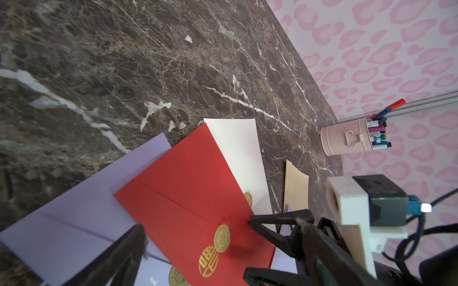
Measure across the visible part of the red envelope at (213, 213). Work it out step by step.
Actual size ≈ 11.1 cm
Edge pixels: (163, 253), (241, 191)
Size in the image = √((241 − 163)² + (253 − 191)²) = 100 px
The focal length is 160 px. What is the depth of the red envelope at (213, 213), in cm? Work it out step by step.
Depth = focal length × actual size / size in the image = 160 × 11.1 / 100 = 17.8 cm
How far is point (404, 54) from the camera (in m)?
0.482
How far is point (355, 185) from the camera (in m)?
0.135
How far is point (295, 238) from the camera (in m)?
0.194
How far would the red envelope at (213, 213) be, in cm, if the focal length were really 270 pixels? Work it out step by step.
Depth = focal length × actual size / size in the image = 270 × 11.1 / 100 = 30.0 cm
